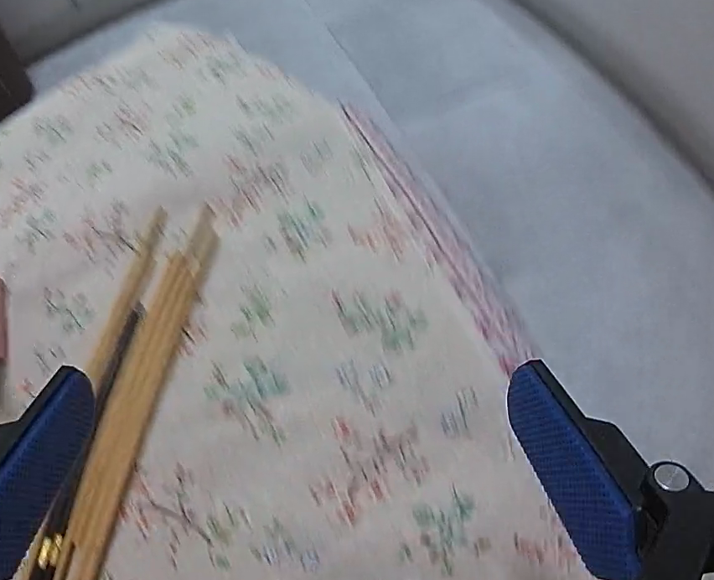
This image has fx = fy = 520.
### Which is the far one, the surface at column 687, row 62 or the surface at column 337, row 324?
the surface at column 687, row 62

